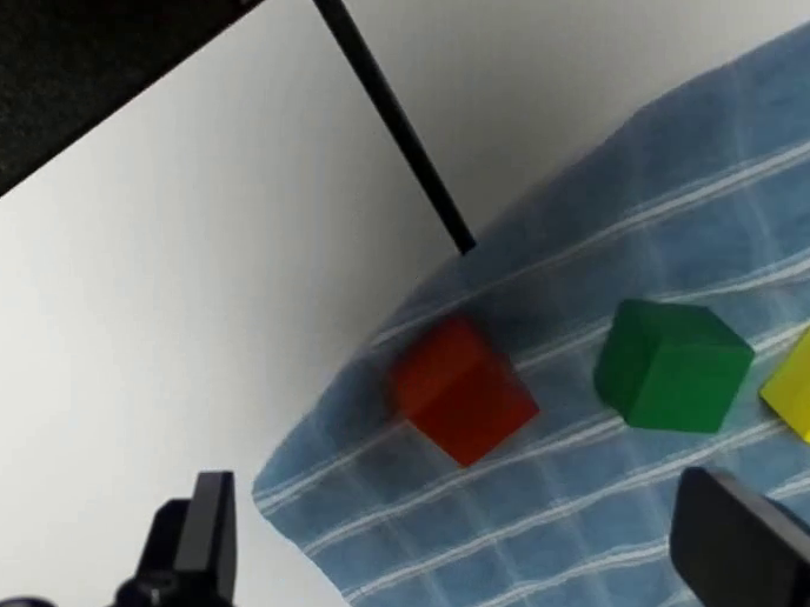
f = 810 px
**width of the red block at [463, 398] (centimetres)?**
That'd be about 6.7 centimetres.

**What's the z-distance of the green block at [672, 366] from the camera (centimetres)?**
Looks like 39.5 centimetres.

